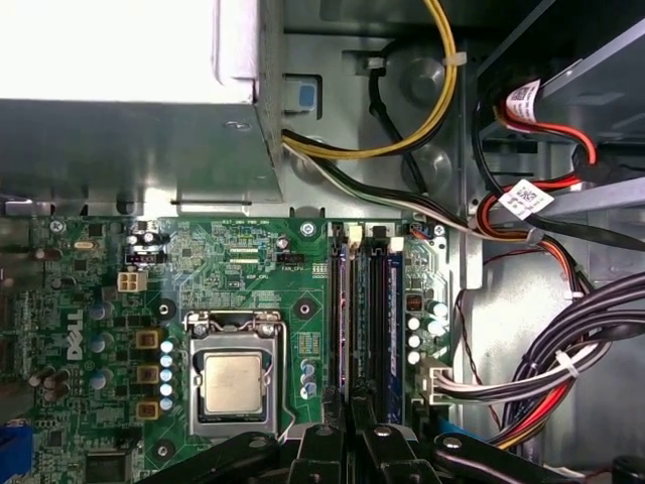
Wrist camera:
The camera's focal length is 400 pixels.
Question: Along the optical axis, what's the offset from the surface at (276, 161) to the surface at (69, 311) in centimeters?
Answer: 6.5 centimetres

Question: How far do you reckon the surface at (265, 68) is from the surface at (276, 161) in centimeters?
Answer: 5.2 centimetres

Question: Give me the depth of the surface at (534, 221). Give it in centimeters.
Answer: 16.0 centimetres

Question: Farther one, the surface at (265, 68) or the surface at (542, 361)?
Answer: the surface at (542, 361)

